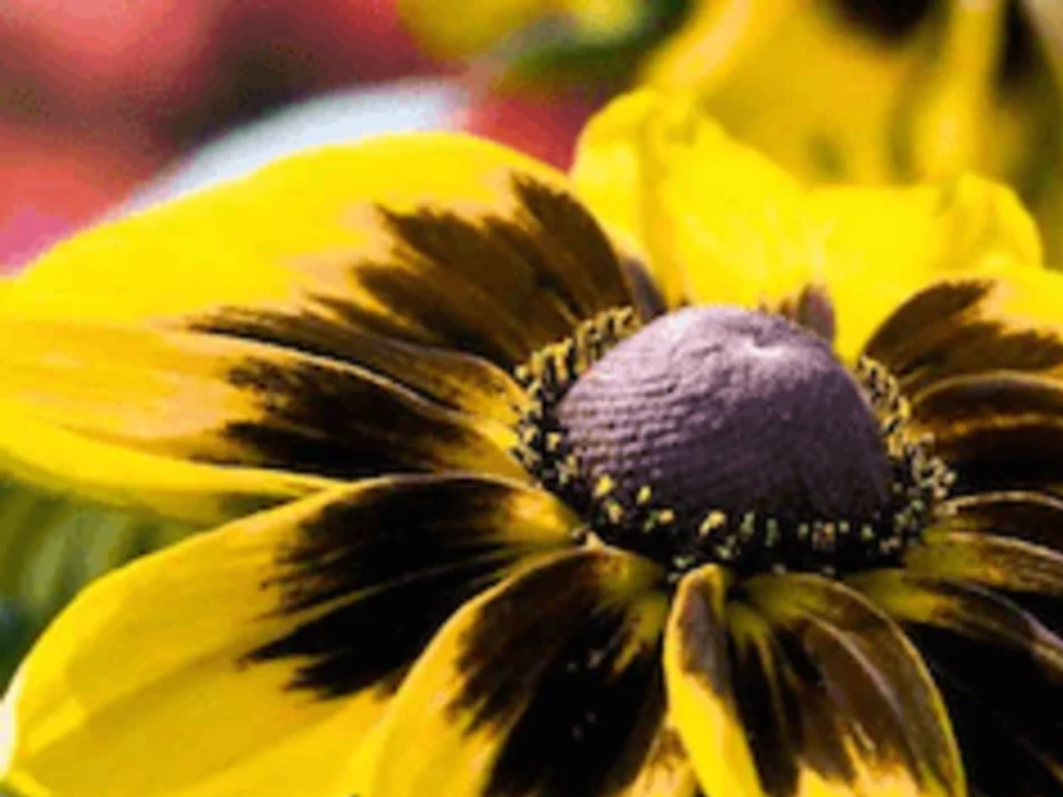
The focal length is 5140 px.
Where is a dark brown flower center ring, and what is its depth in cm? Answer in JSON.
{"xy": [728, 442], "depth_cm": 27.2}
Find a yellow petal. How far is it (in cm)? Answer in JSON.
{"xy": [835, 796], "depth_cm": 25.9}
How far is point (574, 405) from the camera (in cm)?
27.8
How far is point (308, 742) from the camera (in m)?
0.257
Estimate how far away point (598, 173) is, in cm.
31.6
